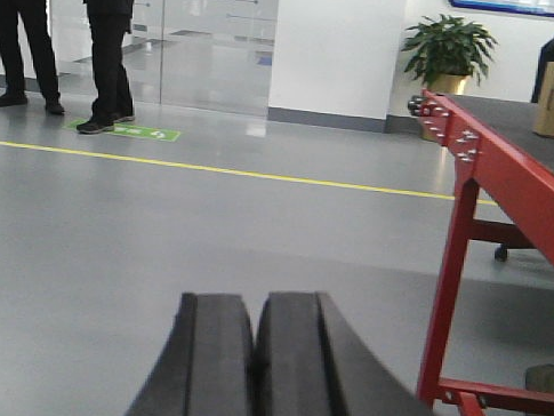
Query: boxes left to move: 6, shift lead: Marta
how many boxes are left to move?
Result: There are 6 boxes left to move.
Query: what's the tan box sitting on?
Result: The red-framed table.
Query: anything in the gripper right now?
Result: No, the gripper isn't holding anything.
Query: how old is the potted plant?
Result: I can't tell the plant's age from a photo.
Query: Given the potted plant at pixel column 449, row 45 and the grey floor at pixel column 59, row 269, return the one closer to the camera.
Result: grey floor
